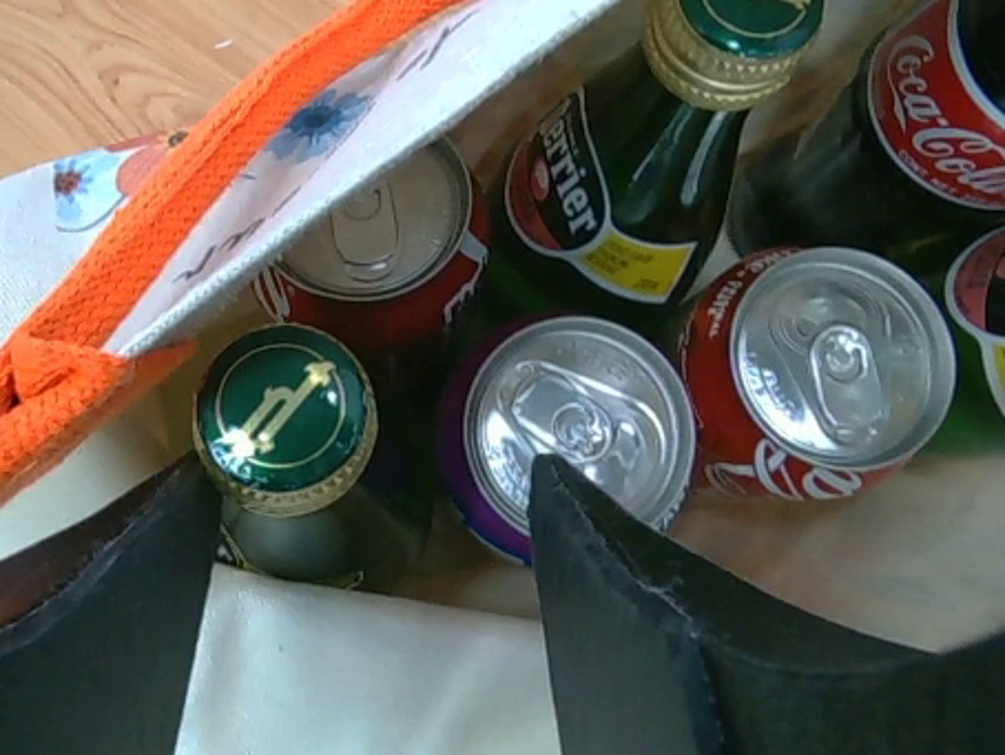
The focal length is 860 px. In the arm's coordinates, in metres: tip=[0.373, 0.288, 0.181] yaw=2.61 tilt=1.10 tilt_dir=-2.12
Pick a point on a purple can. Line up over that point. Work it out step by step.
Purple can: pixel (576, 417)
Where the gripper would land: (372, 474)
Error right in the image: about 0.047 m
Error up in the image: about 0.018 m
Image right, in the arm's axes = (cos(yaw), sin(yaw)) = (cos(2.61), sin(2.61)) = (-0.862, 0.507)
Image up, in the arm's axes = (-sin(yaw), cos(yaw)) = (-0.507, -0.862)
Move = error right * image right + error up * image up = 0.047 * (-0.862, 0.507) + 0.018 * (-0.507, -0.862) = (-0.050, 0.008) m
Target = tip + move = (0.373, 0.288) + (-0.050, 0.008) = (0.323, 0.296) m
Distance to move = sqrt((-0.050)^2 + 0.008^2) = 0.051 m
Lined up before moving (within 0.02 m)? 0.051 >= 0.02, so no
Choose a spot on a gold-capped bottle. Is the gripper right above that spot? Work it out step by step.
Gold-capped bottle: pixel (284, 419)
Where the gripper would land: (372, 474)
Error right in the image: about -0.013 m
Error up in the image: about 0.006 m
Image right, in the arm's axes = (cos(yaw), sin(yaw)) = (cos(2.61), sin(2.61)) = (-0.862, 0.507)
Image up, in the arm's axes = (-sin(yaw), cos(yaw)) = (-0.507, -0.862)
Move = error right * image right + error up * image up = -0.013 * (-0.862, 0.507) + 0.006 * (-0.507, -0.862) = (0.008, -0.012) m
Target = tip + move = (0.373, 0.288) + (0.008, -0.012) = (0.381, 0.276) m
Distance to move = sqrt(0.008^2 + (-0.012)^2) = 0.014 m
Lined up (within 0.02 m)? 0.014 < 0.02, so yes
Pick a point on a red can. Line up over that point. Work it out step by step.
Red can: pixel (366, 235)
Where the gripper would land: (372, 474)
Error right in the image: about -0.002 m
Error up in the image: about 0.061 m
Image right, in the arm's axes = (cos(yaw), sin(yaw)) = (cos(2.61), sin(2.61)) = (-0.862, 0.507)
Image up, in the arm's axes = (-sin(yaw), cos(yaw)) = (-0.507, -0.862)
Move = error right * image right + error up * image up = -0.002 * (-0.862, 0.507) + 0.061 * (-0.507, -0.862) = (-0.029, -0.054) m
Target = tip + move = (0.373, 0.288) + (-0.029, -0.054) = (0.344, 0.234) m
Distance to move = sqrt((-0.029)^2 + (-0.054)^2) = 0.061 m
Lined up before moving (within 0.02 m)? 0.061 >= 0.02, so no
